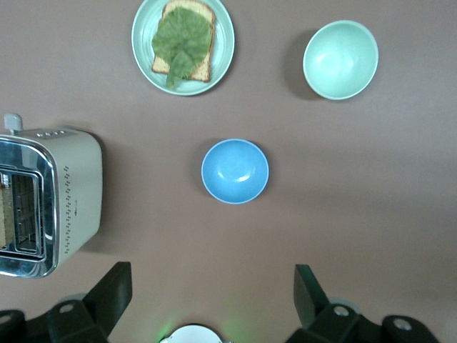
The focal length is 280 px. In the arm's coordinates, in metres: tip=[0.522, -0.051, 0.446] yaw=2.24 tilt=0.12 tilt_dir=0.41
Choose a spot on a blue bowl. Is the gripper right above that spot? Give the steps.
Blue bowl: pixel (235, 171)
Spot straight below the gripper: (232, 162)
Gap right in the picture ≈ 0.008 m
Gap up in the picture ≈ -0.019 m
Picture right, in the arm's axes = (cos(yaw), sin(yaw)) = (cos(2.24), sin(2.24)) = (-0.620, 0.784)
Picture up, in the arm's axes = (-sin(yaw), cos(yaw)) = (-0.784, -0.620)
Move = gap right · picture right + gap up · picture up = 0.008 · (-0.620, 0.784) + (-0.019) · (-0.784, -0.620) = (0.010, 0.018) m
Target = tip + move = (0.522, -0.051) + (0.010, 0.018) = (0.532, -0.033) m
Distance to move = √(0.010² + 0.018²) = 0.021 m
Lined up (within 0.02 m)? 0.021 ≥ 0.02, so no
